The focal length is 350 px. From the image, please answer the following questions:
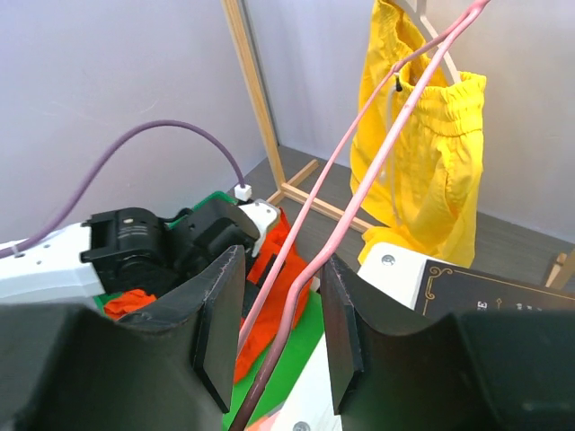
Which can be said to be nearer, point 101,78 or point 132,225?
point 132,225

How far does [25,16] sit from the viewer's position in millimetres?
554

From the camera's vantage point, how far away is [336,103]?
2.782 feet

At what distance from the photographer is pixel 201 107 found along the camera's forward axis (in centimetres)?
85.7

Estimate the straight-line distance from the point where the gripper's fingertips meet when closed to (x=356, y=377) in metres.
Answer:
0.084

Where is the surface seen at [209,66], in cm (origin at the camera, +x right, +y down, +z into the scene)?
(-18.7, -35.2, 83.0)

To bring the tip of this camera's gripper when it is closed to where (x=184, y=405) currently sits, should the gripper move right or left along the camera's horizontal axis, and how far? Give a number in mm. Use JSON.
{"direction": "left", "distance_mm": 18}

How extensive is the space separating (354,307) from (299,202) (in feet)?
2.642

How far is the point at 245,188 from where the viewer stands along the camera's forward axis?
49.5 centimetres

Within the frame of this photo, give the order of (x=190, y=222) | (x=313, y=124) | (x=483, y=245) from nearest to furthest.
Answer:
(x=190, y=222) → (x=483, y=245) → (x=313, y=124)

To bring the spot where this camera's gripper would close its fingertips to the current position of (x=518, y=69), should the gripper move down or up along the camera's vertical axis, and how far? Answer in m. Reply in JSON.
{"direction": "up", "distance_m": 0.248}

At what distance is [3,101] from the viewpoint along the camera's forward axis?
570 mm

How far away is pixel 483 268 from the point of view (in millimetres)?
678

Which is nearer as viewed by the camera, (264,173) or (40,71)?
(40,71)

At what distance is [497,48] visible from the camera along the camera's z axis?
550 millimetres

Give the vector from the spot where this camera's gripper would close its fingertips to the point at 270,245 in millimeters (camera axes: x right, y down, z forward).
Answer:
(-34, 44, 567)

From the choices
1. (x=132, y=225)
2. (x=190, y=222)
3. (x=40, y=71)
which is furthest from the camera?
(x=40, y=71)

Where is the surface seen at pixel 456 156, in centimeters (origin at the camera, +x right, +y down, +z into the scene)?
(16.8, -5.9, 35.1)

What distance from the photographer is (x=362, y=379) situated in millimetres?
61

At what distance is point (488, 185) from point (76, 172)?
83.9cm

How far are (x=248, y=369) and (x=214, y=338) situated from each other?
0.580m

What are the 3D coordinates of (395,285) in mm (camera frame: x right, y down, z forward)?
(93, 61, 304)

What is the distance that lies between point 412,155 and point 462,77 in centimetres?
16.4

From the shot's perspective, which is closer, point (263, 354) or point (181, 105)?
point (263, 354)

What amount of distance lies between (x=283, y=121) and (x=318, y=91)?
0.194 metres

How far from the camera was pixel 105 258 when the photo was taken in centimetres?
32.5

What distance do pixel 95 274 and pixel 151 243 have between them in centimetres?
5.7
